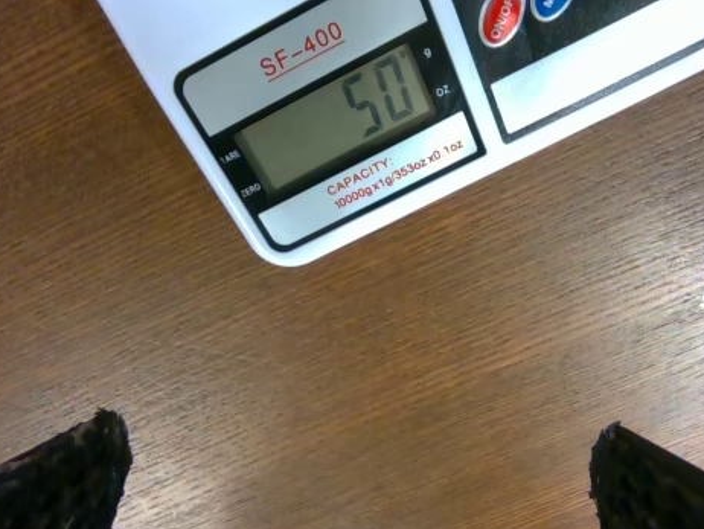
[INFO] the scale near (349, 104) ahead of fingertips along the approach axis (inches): 3
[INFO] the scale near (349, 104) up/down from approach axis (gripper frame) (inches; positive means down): -2
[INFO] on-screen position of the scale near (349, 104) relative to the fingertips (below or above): above
